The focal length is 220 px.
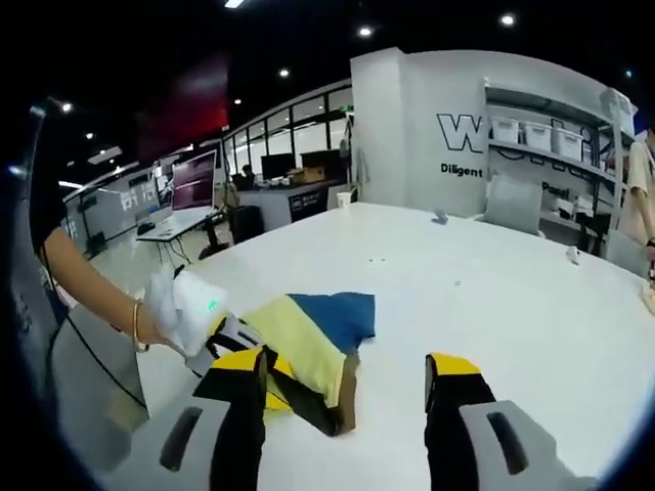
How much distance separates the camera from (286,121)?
13.142ft

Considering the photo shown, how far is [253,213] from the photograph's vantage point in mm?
2602

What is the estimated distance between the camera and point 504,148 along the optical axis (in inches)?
61.40

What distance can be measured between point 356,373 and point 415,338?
4.43 inches

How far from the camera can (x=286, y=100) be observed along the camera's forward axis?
368.2 centimetres

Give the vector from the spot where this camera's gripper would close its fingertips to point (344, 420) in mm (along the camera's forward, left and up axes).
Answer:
(59, 6, -125)

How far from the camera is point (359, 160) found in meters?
2.54

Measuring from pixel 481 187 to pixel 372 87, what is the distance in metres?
1.83

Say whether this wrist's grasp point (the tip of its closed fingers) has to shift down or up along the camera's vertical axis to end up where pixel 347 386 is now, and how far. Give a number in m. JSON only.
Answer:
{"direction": "down", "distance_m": 0.087}

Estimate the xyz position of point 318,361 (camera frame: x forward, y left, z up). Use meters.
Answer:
(0.239, 0.025, -0.128)

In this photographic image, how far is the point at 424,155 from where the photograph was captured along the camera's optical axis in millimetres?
2334

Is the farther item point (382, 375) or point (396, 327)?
point (396, 327)

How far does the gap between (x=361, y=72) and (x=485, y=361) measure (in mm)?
3168

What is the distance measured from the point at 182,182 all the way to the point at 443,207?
2.63 m

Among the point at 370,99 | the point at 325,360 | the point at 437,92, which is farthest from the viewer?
the point at 370,99

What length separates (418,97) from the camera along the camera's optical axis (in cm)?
203.3

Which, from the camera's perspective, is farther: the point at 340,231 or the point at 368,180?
the point at 368,180

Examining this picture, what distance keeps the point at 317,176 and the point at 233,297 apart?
2.28 m

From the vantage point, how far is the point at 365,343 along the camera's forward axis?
0.32 m

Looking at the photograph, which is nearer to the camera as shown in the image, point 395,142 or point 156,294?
point 156,294

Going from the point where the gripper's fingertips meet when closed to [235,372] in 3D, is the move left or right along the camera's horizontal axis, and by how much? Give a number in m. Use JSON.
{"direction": "left", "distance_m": 0.056}

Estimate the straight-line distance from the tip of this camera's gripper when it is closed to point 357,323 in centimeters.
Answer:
22.4

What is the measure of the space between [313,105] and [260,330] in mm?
4438

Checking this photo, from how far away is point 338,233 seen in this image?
770mm

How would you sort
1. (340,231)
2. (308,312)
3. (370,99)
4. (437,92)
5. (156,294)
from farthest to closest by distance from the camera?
(370,99) → (437,92) → (340,231) → (308,312) → (156,294)

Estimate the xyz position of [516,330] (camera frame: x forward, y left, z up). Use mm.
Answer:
(276, -318, -135)

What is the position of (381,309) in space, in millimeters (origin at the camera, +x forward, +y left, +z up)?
(385, -76, -98)
